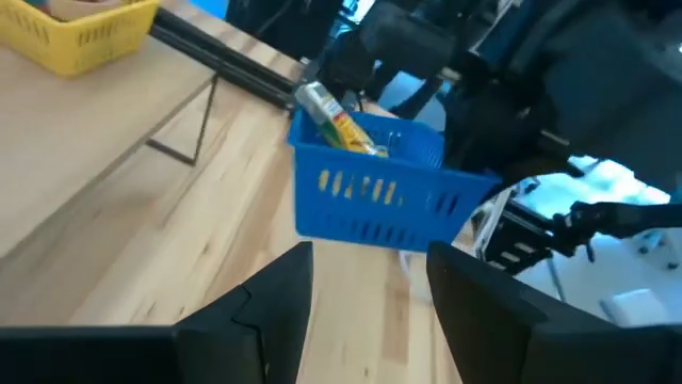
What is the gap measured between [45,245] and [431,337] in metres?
0.451

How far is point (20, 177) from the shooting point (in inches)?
8.39

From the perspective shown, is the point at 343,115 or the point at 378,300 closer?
the point at 343,115

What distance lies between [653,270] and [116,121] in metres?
4.005

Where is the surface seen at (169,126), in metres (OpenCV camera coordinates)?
(-0.246, -0.098, 0.487)

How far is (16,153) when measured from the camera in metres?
0.221

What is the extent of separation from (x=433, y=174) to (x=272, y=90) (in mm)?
521

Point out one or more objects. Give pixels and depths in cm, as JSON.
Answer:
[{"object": "tray", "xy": [378, 192], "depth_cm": 18.4}]

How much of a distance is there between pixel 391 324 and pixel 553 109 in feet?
1.176

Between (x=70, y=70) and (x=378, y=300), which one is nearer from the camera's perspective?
(x=70, y=70)

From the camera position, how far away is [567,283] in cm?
223.5

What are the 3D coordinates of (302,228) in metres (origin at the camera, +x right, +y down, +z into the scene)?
(-0.023, 0.019, 0.193)

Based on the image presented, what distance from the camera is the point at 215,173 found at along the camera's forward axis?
0.472 m

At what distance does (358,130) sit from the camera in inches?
10.53

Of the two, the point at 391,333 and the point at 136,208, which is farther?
the point at 391,333

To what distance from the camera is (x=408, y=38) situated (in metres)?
0.157

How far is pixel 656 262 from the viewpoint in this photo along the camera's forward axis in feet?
10.168

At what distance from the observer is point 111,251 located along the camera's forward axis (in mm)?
350
